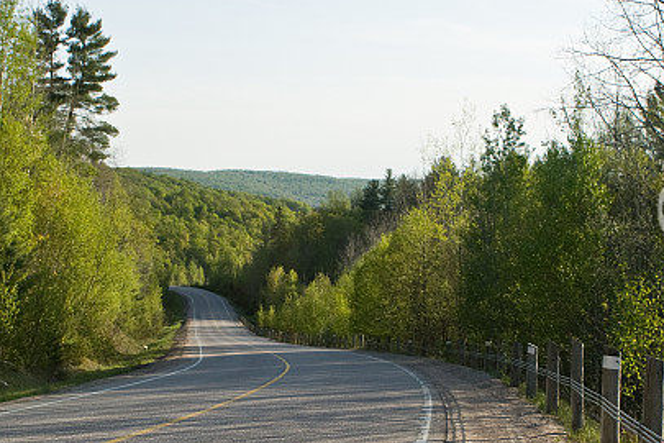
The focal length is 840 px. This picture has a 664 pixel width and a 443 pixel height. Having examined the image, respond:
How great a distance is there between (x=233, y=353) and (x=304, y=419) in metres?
36.7

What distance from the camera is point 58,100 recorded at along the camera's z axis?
165 feet

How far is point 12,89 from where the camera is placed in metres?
26.4

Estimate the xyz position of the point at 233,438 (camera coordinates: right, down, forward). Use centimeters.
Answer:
(-125, 278, 1081)

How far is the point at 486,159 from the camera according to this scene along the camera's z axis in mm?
34452

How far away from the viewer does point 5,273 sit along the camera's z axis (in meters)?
25.9

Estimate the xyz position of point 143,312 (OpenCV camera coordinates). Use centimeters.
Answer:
(-1638, 792, 7385)

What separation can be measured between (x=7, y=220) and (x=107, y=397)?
32.7ft

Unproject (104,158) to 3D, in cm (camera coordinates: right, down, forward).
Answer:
(-1457, -406, 5427)

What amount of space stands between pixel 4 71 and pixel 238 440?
19572mm

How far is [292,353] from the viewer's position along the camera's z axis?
1697 inches

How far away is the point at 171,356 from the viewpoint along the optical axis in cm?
5002

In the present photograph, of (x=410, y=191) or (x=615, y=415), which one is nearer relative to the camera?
(x=615, y=415)

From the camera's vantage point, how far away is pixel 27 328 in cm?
2805

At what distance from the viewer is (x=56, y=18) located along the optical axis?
5010 centimetres

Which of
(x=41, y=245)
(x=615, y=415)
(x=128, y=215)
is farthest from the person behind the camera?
(x=128, y=215)

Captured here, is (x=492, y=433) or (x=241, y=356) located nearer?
(x=492, y=433)

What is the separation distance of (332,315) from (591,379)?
4147 centimetres

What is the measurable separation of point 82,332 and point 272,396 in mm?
23718

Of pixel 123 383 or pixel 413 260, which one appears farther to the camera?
pixel 413 260

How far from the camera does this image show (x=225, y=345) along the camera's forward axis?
216 feet

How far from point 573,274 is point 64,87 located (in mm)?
35213

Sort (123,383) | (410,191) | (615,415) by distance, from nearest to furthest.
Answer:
(615,415), (123,383), (410,191)
